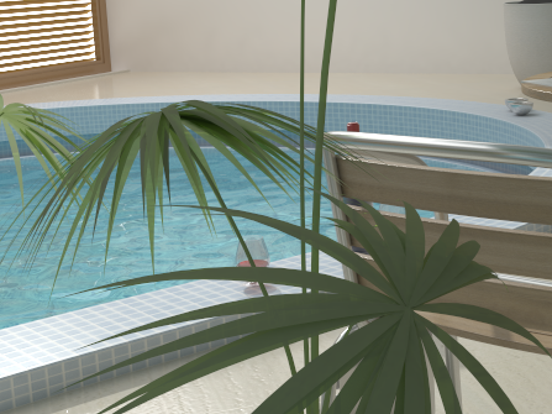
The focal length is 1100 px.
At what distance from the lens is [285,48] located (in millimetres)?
10160

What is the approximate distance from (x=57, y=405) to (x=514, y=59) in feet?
19.3

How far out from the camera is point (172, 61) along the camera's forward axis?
35.6 ft

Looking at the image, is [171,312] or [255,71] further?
[255,71]

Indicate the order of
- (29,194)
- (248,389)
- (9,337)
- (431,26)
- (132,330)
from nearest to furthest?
(132,330)
(248,389)
(9,337)
(29,194)
(431,26)

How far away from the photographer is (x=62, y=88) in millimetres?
9862

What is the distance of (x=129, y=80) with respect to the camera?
10.2m

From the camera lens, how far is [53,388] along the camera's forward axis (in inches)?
107

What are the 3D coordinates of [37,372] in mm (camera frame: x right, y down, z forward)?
(-559, 389, 2694)

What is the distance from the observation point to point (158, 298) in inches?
125

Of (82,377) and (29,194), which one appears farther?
(29,194)

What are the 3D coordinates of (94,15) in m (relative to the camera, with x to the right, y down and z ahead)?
(-1.80, -1.91, 11.04)

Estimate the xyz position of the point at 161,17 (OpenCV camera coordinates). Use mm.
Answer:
(-1118, -1852, 10793)

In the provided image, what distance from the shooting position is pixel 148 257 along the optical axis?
16.3 ft

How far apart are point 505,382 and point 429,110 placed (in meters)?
4.32

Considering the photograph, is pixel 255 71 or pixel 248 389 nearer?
pixel 248 389

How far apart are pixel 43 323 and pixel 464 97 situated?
526cm

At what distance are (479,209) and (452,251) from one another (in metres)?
0.71

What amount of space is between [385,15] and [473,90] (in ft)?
5.73

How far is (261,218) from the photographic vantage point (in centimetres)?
98

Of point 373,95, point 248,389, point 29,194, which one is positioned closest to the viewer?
point 248,389

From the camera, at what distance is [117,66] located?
11190mm

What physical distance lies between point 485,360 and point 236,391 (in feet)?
2.04
